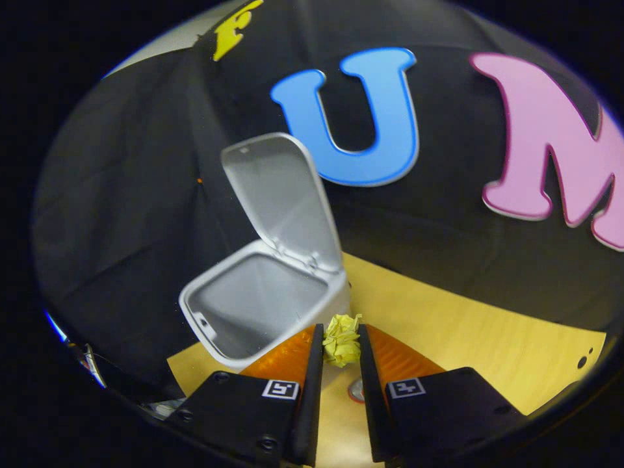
From the camera, how far is the point at 333,362, in inches? -> 4.1 inches
How much farther into the scene does the point at 218,197 lie than the point at 398,352, in inches? -> 21.0 inches
Does the point at 259,106 appear deeper in the image than the point at 409,145? -> yes
Estimate the camera's range to the point at 439,156. In inches, please. -> 11.5 inches
